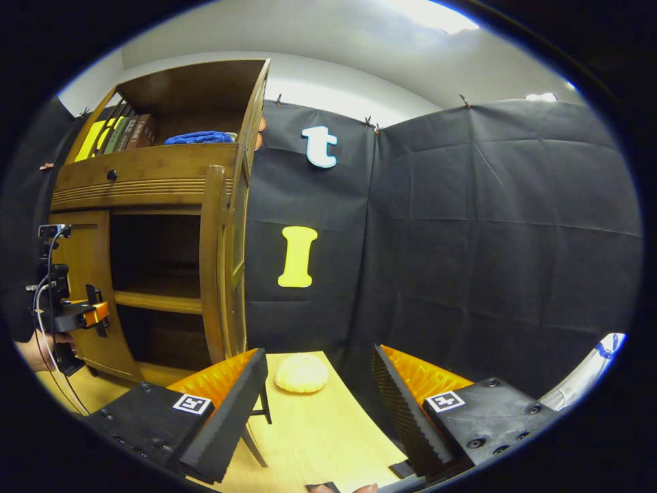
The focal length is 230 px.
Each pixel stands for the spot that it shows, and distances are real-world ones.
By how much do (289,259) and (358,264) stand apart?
391 mm

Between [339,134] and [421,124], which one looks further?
[339,134]

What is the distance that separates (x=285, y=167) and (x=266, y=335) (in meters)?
0.944

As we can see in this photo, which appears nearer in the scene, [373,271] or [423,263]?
[423,263]

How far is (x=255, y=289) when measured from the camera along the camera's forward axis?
0.957m

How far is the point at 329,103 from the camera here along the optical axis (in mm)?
1069

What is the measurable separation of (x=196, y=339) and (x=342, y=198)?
101.1 cm

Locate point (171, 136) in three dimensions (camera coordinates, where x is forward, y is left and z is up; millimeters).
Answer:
(615, 632, 520)

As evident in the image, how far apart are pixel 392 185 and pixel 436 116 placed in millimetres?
499

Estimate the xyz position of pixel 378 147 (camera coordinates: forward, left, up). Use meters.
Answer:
(1.184, -0.306, 0.680)

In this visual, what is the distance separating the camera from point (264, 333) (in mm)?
988

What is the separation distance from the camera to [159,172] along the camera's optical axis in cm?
31.4

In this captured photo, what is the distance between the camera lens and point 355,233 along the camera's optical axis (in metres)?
1.165

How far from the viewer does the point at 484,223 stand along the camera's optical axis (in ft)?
2.112

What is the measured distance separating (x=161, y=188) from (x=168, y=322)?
2.164 feet

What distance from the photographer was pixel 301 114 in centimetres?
99.1

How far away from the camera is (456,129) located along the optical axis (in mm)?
728

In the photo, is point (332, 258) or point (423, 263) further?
point (332, 258)

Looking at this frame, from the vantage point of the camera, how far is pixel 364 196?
1179 millimetres

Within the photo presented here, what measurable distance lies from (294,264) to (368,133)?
1006 mm

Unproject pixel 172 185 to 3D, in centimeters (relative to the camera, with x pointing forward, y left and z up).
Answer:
(32.6, 29.6, 13.6)
